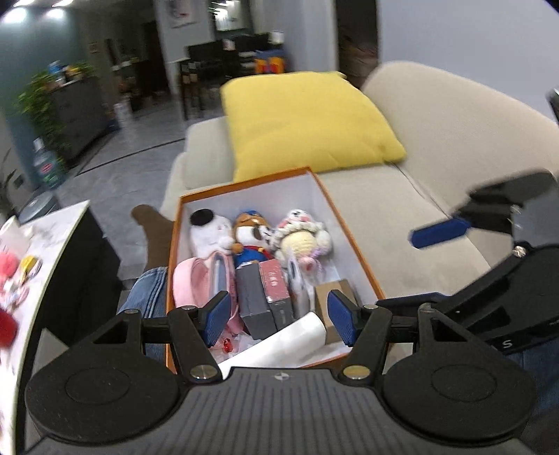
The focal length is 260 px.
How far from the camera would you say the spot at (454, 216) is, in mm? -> 167 millimeters
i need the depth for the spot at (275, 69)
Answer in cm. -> 214.9 centimeters
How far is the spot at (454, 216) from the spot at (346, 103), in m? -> 0.617 meters
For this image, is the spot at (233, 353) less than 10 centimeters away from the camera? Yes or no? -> no
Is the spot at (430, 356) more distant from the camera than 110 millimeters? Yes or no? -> no
